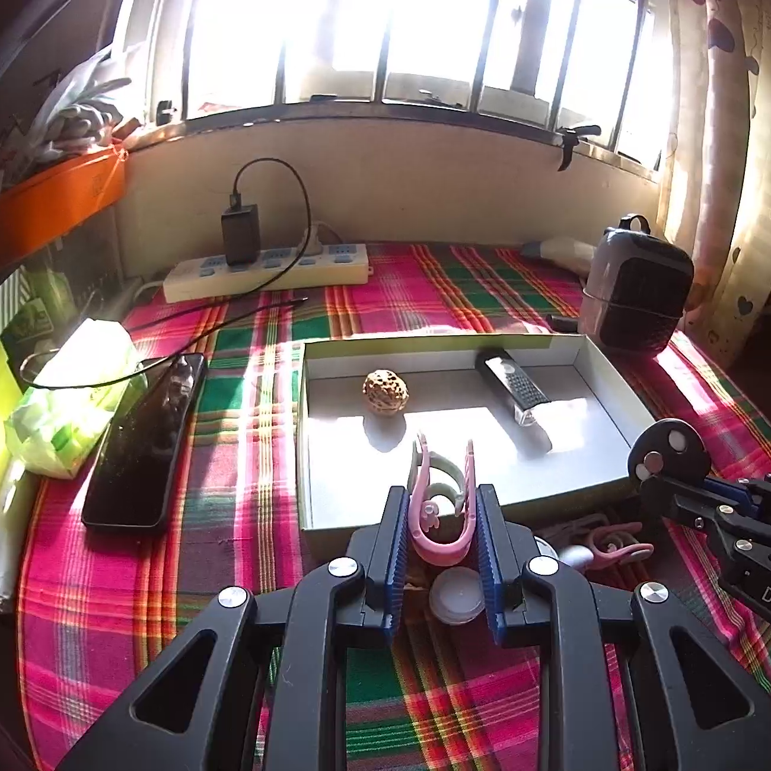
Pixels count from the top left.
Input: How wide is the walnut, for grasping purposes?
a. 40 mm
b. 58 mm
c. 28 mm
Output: c
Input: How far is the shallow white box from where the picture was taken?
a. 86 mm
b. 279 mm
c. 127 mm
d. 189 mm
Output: b
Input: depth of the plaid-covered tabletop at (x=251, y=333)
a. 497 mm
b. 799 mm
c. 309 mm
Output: c
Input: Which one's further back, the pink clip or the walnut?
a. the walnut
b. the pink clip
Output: a
